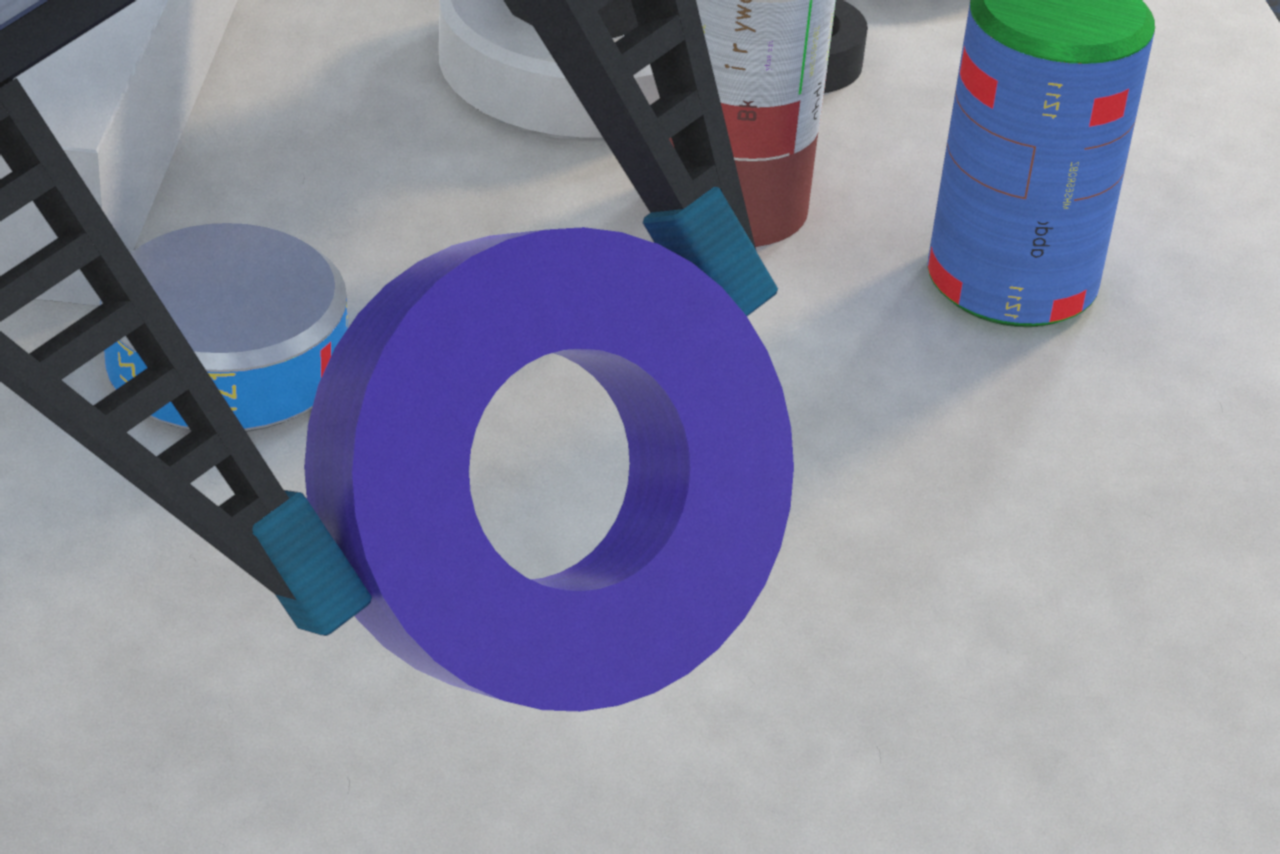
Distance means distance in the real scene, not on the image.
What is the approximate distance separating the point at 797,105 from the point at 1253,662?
274mm

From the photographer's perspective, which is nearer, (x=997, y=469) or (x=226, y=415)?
(x=226, y=415)

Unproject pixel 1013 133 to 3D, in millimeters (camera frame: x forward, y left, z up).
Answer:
(929, -132, 104)

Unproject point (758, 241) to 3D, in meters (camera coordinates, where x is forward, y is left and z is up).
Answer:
(1.011, -0.046, 0.072)

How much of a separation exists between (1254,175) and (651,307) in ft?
2.539

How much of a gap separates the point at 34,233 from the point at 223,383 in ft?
0.351

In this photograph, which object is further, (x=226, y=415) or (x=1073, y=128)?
(x=1073, y=128)

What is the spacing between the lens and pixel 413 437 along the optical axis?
334 millimetres

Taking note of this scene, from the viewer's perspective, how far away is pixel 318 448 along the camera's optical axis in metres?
0.343

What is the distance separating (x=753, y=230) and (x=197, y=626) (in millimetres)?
291

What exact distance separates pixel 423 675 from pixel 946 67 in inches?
17.12

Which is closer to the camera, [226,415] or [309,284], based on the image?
[226,415]

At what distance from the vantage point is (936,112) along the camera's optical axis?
109.8 cm

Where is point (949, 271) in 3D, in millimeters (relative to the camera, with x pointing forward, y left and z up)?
(980, -116, 58)

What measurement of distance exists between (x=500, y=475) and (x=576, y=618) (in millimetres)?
553

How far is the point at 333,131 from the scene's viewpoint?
1057 millimetres

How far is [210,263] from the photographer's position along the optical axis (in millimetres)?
921

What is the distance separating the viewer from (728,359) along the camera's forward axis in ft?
1.161

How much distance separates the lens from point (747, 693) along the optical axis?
82.1 centimetres

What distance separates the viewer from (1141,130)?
3.600ft

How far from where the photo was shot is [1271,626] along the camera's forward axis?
0.862 metres
